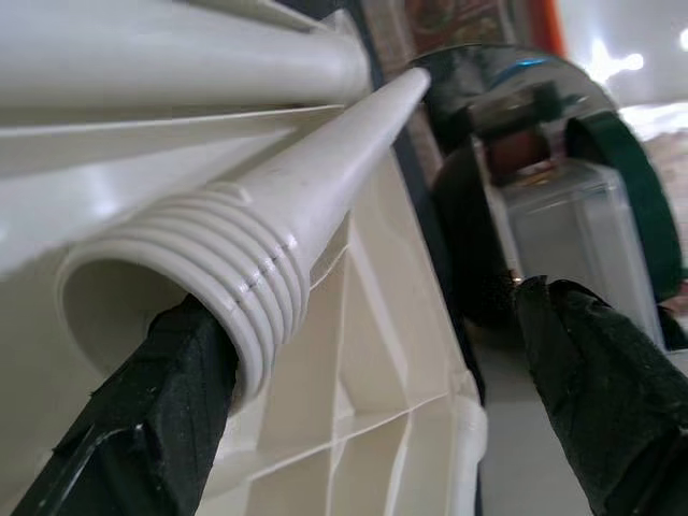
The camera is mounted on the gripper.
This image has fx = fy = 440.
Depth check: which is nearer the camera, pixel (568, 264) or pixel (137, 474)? pixel (137, 474)
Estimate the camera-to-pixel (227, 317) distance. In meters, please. 0.073
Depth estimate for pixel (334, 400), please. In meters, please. 0.177
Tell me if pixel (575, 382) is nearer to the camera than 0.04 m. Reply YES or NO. NO
